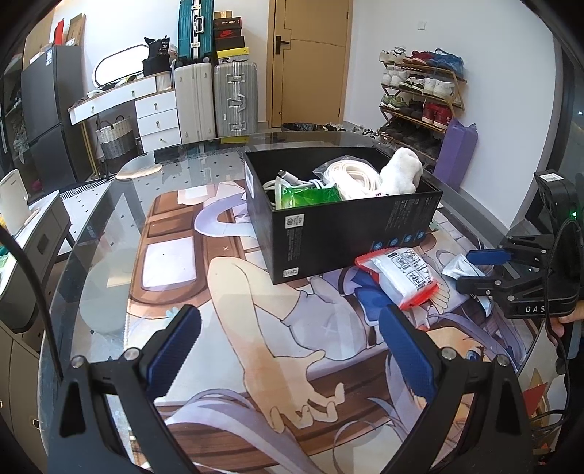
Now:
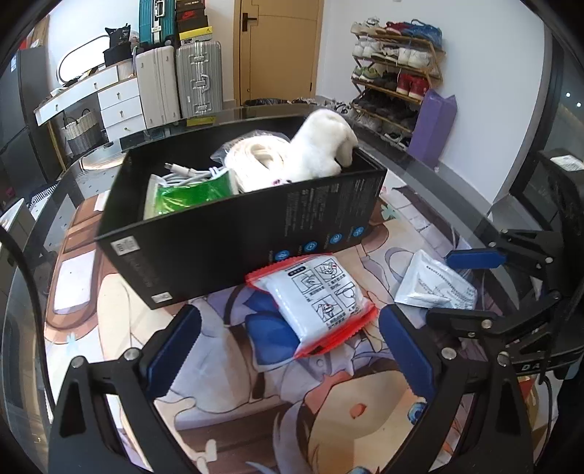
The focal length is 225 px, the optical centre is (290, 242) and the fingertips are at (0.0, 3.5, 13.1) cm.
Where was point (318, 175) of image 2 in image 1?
[404, 192]
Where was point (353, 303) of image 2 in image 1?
[428, 276]
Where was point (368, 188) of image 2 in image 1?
[432, 203]
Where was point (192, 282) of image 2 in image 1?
[315, 261]
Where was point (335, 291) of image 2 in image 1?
[417, 268]
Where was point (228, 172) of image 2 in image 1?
[336, 184]
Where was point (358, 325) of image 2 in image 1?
[428, 294]
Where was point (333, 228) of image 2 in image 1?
[408, 230]
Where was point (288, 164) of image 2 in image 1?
[383, 183]
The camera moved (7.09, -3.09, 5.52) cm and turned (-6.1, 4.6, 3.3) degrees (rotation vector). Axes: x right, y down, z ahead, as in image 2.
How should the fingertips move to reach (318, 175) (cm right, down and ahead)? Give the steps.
Match in image 1: (404, 192)
Lens distortion: too large to triangulate
Depth by eye ≈ 13.4 cm
Right of the camera ≈ 1.7 cm
Down from the camera ≈ -4.2 cm
Offset = (right, down, depth) - fingertips = (1.7, -4.2, 13.4) - (0.0, 3.5, 13.1) = (1.7, -7.7, 0.3) cm
Is that point where the fingertips would close? no
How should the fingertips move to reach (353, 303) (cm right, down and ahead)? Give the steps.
Match in image 1: (428, 276)
Lens distortion: noticeable, but triangulation still works here
Without the rotation = (428, 276) rotated by (6.1, -4.6, -3.3) degrees = (404, 244)
Shift in y = 244 - 303 = -59 px
Pixels from centre = 244 - 242 = 2 px
Depth = (focal length × move down - pixels from centre × move ahead) / shift = (225 × (-3.09) - 2 × 5.52) / (-59) = (-695.25 - 11.04) / (-59) = -706.29 / (-59) = 12.0 cm
Right of the camera ≈ 3.5 cm
Down from the camera ≈ 3.4 cm
Offset = (right, down, depth) - fingertips = (3.5, 3.4, 12.0) - (0.0, 3.5, 13.1) = (3.5, -0.1, -1.1) cm
Is that point where the fingertips would close? maybe
